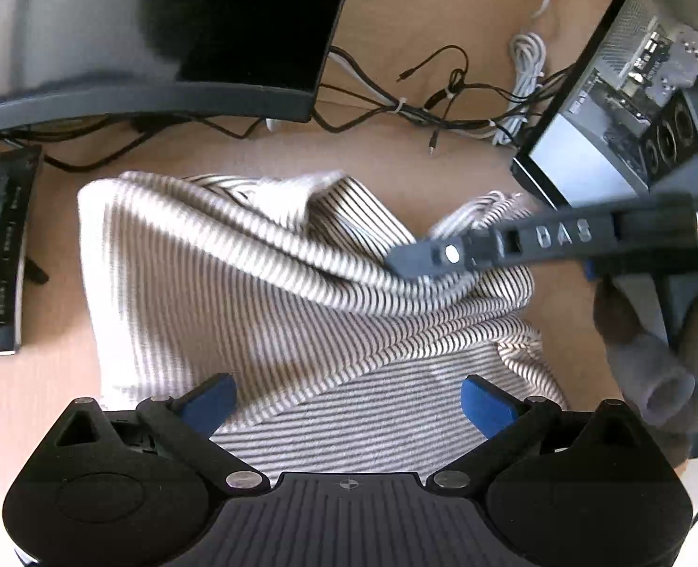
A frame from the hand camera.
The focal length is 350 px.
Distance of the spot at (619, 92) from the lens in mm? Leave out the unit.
278
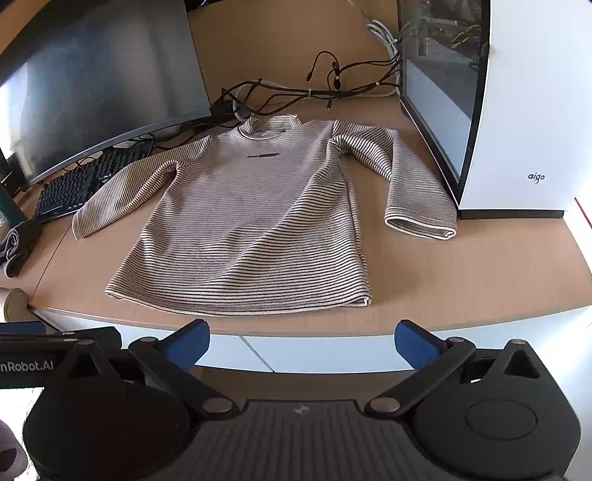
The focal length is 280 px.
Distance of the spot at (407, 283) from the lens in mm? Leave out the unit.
279
